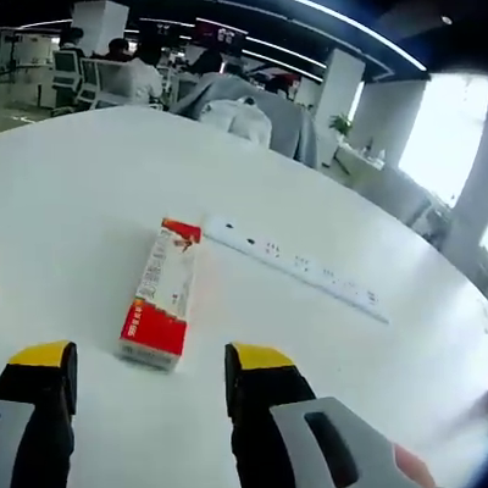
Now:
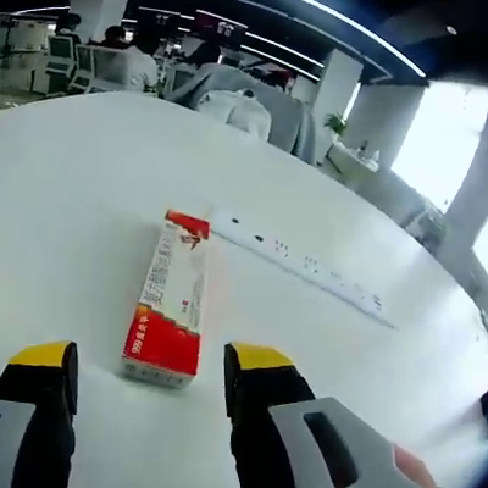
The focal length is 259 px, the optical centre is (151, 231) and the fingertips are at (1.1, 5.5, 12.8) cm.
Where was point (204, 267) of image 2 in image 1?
[193, 267]
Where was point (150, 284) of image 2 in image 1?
[145, 282]
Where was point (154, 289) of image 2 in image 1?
[148, 285]
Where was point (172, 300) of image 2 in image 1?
[164, 294]
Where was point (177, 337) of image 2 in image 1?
[167, 324]
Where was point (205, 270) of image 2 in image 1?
[194, 269]
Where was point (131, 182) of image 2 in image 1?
[133, 194]
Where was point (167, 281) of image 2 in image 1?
[160, 278]
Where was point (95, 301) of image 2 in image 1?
[99, 298]
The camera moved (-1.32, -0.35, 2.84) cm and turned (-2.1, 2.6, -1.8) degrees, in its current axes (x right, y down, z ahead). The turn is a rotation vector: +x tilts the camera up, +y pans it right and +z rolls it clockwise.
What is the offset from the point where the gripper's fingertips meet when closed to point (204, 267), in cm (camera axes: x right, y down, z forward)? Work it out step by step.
Match in image 1: (193, 267)
Lens distortion: small
With the camera's turn undone = (193, 267) rotated by (2.1, -2.6, 1.8) degrees = (180, 258)
Parallax in x = 180 - 204 = -24 px
Pixels from centre = 180 - 151 = 29 px
Depth = (focal length * move right - pixels from centre * move ahead) / parallax = (259 * (-1.32) - 29 * 2.84) / (-24) = (-341.88 - 82.36) / (-24) = -424.24 / (-24) = 17.7 cm
Right of the camera = (x - centre x) * depth / focal length = (204 - 151) * 17.7 / 259 = 3.6 cm
Down from the camera = (y - centre y) * depth / focal length = (267 - 231) * 17.7 / 259 = 2.5 cm
From the fingertips = (right, down, depth) - fingertips = (3.6, 2.5, 17.7) - (1.1, 5.5, 12.8) = (2.5, -3.0, 4.9) cm
Between the fingers? no
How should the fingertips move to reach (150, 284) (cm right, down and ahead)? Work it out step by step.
Match in image 1: (145, 282)
Lens distortion: small
With the camera's turn undone = (145, 282) rotated by (2.1, -2.6, 1.8) degrees = (132, 272)
Parallax in x = 132 - 150 = -18 px
Pixels from centre = 132 - 151 = -19 px
Depth = (focal length * move right - pixels from centre * move ahead) / parallax = (259 * (-1.32) - (-19) * 2.84) / (-18) = (-341.88 - (-53.96)) / (-18) = -287.92 / (-18) = 16.0 cm
Right of the camera = (x - centre x) * depth / focal length = (150 - 151) * 16.0 / 259 = -0.1 cm
Down from the camera = (y - centre y) * depth / focal length = (284 - 231) * 16.0 / 259 = 3.3 cm
From the fingertips = (right, down, depth) - fingertips = (-0.1, 3.3, 16.0) - (1.1, 5.5, 12.8) = (-1.2, -2.2, 3.2) cm
Between the fingers? no
